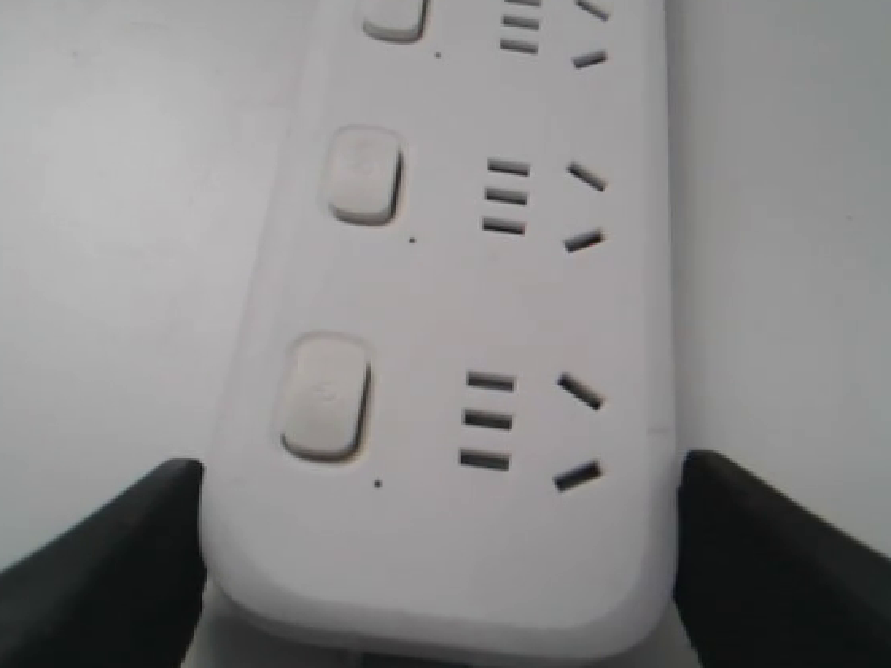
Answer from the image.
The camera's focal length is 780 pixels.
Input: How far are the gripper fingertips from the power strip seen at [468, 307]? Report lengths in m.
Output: 0.037 metres
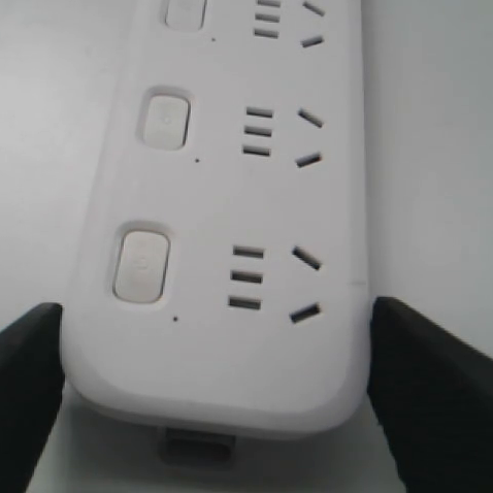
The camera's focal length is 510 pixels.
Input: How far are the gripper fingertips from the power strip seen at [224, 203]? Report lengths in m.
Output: 0.037 metres
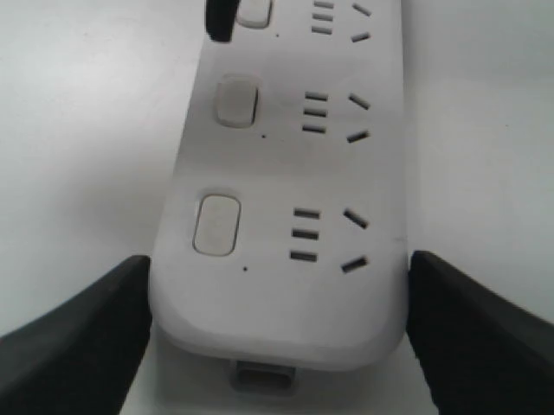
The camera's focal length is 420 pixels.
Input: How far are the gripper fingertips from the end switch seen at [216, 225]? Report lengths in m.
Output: 0.028 metres
